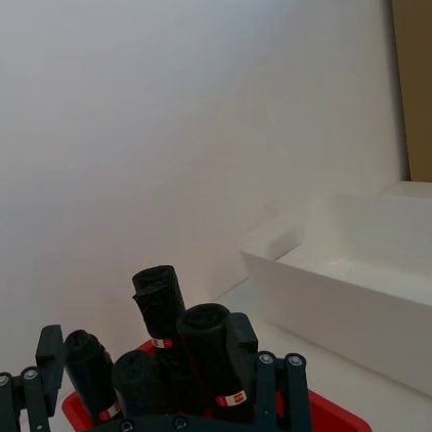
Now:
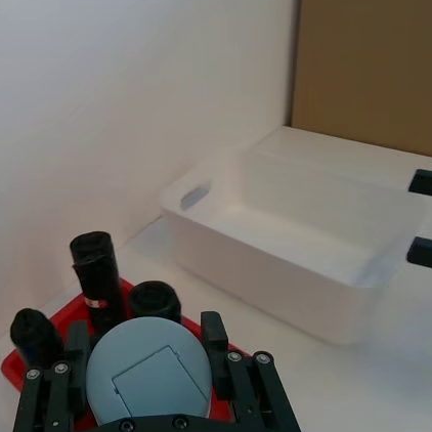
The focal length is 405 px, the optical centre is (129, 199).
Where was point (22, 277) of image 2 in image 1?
[98, 326]
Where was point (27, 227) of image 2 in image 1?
[102, 273]
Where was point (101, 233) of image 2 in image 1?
[166, 266]
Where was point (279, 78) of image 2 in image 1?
[383, 128]
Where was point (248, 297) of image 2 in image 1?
[350, 352]
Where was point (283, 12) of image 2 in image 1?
[374, 62]
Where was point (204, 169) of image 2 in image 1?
[291, 216]
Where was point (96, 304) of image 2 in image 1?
[161, 344]
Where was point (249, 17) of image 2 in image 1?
[331, 68]
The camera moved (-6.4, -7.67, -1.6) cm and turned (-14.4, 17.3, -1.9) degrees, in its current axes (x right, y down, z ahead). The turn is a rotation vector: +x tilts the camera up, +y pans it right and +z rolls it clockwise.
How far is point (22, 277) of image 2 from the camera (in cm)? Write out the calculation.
Match in image 1: (98, 326)
Lens distortion: small
Corrected for the turn = (98, 326) rotated by (14.4, -17.3, 1.9) degrees = (-31, 221)
Disparity in y = 221 − 277 = -56 px
Pixels from centre = 221 − 199 = 22 px
Depth = (focal length × move down − pixels from centre × move ahead) ÷ disparity = (405 × (-7.67) − 22 × (-1.6)) ÷ (-56) = (-3106.35 − (-35.2)) ÷ (-56) = -3071.15 ÷ (-56) = 54.8 cm
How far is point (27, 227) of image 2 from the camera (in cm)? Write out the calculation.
Match in image 1: (102, 273)
Lens distortion: small
Corrected for the turn = (102, 273) rotated by (14.4, -17.3, 1.9) degrees = (-28, 168)
Disparity in y = 168 − 227 = -59 px
Pixels from centre = 168 − 199 = -31 px
Depth = (focal length × move down − pixels from centre × move ahead) ÷ disparity = (405 × (-7.67) − (-31) × (-1.6)) ÷ (-59) = (-3106.35 − 49.6) ÷ (-59) = -3155.95 ÷ (-59) = 53.5 cm
